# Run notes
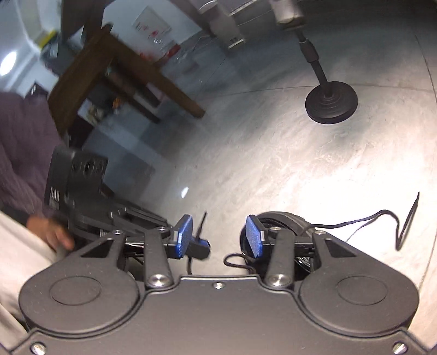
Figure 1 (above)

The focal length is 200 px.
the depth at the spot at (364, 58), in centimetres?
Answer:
33.5
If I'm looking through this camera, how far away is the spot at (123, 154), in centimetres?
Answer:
109.2
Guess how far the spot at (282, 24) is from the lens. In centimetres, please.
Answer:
14.9
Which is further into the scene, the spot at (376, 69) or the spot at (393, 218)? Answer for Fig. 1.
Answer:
spot at (376, 69)
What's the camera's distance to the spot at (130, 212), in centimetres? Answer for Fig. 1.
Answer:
23.0
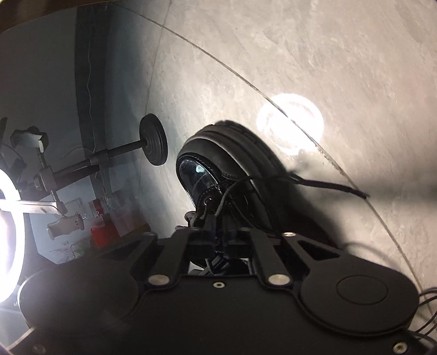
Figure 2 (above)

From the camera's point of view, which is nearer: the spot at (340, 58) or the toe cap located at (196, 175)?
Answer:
spot at (340, 58)
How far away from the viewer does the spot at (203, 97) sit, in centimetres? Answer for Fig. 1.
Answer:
74.1
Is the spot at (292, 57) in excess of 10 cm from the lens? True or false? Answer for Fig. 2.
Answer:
True
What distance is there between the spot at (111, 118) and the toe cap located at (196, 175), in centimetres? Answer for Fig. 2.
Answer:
62.9
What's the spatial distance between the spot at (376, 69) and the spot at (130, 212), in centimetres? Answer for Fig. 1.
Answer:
53.4
